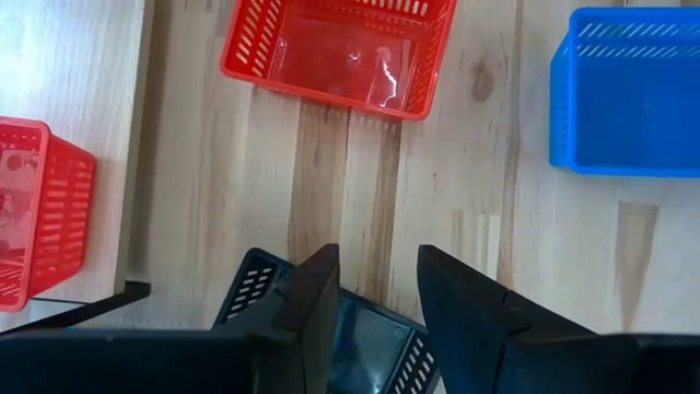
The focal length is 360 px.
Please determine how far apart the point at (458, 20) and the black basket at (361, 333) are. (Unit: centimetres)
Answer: About 28.2 centimetres apart.
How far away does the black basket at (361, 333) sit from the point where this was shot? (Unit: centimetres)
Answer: Somewhere near 29.8 centimetres.
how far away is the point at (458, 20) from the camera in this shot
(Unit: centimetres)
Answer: Looks like 30.6 centimetres.
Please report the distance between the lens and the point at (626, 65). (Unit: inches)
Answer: Maybe 11.7 inches.
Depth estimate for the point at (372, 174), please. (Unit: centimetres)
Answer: That's 30.4 centimetres.
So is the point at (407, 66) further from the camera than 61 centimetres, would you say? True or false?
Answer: false
